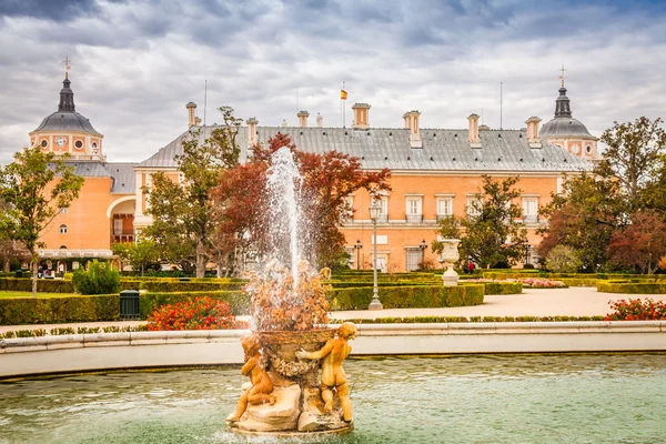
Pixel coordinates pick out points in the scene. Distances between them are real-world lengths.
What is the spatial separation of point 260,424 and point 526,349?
23.2ft

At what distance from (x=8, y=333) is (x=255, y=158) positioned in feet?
64.8

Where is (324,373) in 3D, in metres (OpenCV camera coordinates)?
(-0.08, 1.49, 8.54)

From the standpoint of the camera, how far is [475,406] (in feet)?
33.4

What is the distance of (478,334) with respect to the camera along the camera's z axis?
1447cm

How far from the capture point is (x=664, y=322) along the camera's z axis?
14789mm

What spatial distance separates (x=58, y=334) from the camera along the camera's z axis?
43.9 ft

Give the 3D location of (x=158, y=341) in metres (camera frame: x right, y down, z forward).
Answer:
(-2.70, 1.84, 13.35)

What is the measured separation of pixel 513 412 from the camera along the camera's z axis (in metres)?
9.91

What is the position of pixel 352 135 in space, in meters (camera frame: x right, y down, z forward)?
(1.41, -6.26, 63.00)

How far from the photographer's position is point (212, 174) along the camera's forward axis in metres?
36.3

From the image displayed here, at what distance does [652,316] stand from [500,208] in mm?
31969

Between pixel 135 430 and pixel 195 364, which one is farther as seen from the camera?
pixel 195 364

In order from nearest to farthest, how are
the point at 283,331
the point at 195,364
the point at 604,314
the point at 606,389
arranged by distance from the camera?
the point at 283,331 → the point at 606,389 → the point at 195,364 → the point at 604,314

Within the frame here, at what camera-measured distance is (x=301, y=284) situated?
29.3ft

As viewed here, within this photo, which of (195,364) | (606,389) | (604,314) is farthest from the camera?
(604,314)

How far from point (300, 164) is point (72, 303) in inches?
484

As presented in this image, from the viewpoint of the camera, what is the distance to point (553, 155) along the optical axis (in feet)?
206

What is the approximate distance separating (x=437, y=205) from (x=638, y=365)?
48.7 m

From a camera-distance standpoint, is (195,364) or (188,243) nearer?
(195,364)

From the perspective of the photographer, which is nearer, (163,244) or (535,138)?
(163,244)

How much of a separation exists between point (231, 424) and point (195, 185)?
28.9 m

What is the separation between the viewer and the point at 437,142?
207ft
